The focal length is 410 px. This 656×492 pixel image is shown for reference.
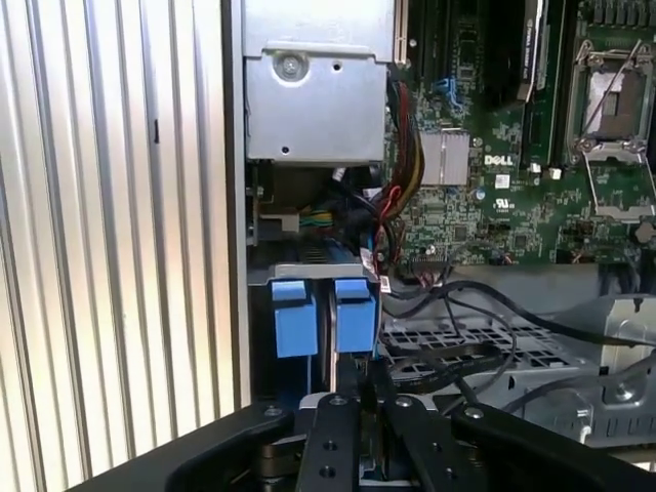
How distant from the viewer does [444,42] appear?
322 millimetres

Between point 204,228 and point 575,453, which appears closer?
point 575,453

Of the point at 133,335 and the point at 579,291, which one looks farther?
the point at 579,291

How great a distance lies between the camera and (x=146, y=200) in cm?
32.4

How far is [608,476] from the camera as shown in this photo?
0.076 meters

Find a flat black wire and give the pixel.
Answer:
(451, 360)

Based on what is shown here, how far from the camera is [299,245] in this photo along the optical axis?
245 mm

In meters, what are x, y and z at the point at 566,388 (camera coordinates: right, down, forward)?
(0.153, 0.088, 0.258)

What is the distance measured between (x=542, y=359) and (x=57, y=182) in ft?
1.315

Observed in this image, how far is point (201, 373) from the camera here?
1.155 feet

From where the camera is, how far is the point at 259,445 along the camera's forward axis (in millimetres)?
99

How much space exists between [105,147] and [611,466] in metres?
0.349

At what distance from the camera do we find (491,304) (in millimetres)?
383

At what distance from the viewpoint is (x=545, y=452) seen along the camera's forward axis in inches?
3.42

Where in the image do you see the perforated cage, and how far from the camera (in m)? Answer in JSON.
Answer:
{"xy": [462, 333], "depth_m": 0.362}

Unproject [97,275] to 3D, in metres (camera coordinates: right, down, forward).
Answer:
(-0.186, 0.019, 0.326)

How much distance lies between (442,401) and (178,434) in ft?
0.755

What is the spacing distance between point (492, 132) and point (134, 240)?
1.018ft

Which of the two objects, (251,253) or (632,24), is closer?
(251,253)
